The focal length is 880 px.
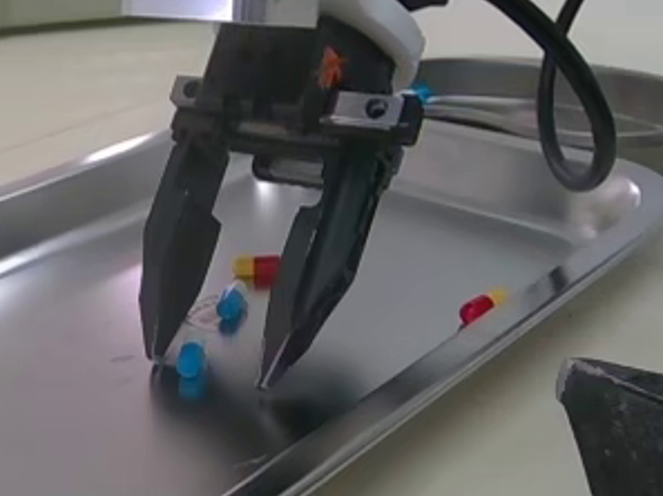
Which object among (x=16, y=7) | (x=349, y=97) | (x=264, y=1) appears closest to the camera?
(x=264, y=1)

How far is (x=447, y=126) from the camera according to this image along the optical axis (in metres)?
0.381

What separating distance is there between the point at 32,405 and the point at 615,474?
0.610 ft

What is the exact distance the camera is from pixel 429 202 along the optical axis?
0.370 meters

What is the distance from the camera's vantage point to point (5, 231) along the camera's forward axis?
328 mm

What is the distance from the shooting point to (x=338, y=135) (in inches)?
9.83

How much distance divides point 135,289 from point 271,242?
6.0cm

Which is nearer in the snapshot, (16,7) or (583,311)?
(583,311)

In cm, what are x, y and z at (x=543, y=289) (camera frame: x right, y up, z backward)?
(5.8, -1.2, -25.6)

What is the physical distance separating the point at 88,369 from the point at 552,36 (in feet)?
0.532

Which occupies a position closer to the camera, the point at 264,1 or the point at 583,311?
the point at 264,1

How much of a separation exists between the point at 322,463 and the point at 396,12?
0.439 feet

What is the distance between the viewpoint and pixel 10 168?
42.5 cm

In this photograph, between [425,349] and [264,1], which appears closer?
[264,1]

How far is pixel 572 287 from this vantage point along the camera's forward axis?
0.848ft

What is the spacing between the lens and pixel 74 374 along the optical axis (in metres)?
0.256

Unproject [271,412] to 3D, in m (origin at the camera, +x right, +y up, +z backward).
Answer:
(-0.017, -0.045, -0.239)

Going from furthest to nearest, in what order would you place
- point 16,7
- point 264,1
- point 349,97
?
point 16,7, point 349,97, point 264,1

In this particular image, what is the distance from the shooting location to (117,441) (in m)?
0.225

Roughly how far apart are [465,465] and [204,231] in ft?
0.336

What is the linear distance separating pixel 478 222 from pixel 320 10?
0.137 meters

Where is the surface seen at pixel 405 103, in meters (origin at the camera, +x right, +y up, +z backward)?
(0.019, 0.039, -0.249)

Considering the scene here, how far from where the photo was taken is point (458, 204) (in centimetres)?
36.7
